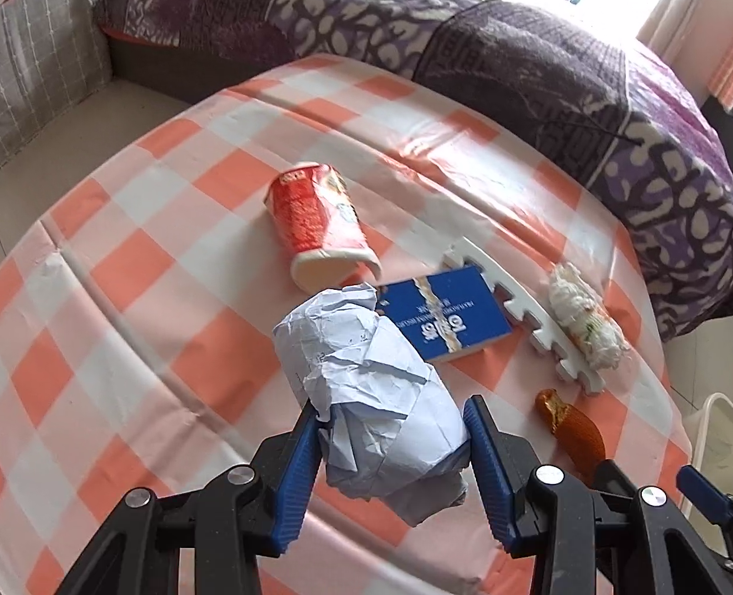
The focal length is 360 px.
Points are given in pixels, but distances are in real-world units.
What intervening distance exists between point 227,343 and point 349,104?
0.272m

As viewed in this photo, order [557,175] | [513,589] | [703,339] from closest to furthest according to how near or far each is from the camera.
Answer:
[513,589] < [557,175] < [703,339]

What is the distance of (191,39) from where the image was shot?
0.543 meters

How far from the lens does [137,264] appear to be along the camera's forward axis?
0.749 feet

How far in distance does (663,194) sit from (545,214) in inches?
8.02

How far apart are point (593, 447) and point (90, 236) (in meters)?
0.404

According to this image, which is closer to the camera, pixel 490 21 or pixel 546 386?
pixel 546 386

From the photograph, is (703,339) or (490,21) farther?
(703,339)

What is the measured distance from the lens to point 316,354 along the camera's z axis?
0.116 metres

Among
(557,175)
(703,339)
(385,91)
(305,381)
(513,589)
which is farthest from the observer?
(703,339)

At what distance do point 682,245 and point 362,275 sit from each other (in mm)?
404

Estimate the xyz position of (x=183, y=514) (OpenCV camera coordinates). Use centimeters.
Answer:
(-4.3, 4.8, 6.3)

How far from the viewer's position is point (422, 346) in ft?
0.671

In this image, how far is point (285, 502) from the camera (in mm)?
69

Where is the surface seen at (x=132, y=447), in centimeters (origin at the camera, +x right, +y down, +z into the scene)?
(-14.1, 8.5, 16.9)

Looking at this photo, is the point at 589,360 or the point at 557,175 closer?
the point at 589,360

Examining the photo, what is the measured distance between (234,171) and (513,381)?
270 mm

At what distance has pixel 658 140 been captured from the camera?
0.993ft

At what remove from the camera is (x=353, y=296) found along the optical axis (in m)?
0.134

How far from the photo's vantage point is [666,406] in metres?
0.222

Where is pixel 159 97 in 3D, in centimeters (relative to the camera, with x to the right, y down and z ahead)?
(-59.3, -56.5, 78.5)

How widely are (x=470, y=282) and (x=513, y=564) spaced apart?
0.606 feet

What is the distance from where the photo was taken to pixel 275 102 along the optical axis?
0.328 metres
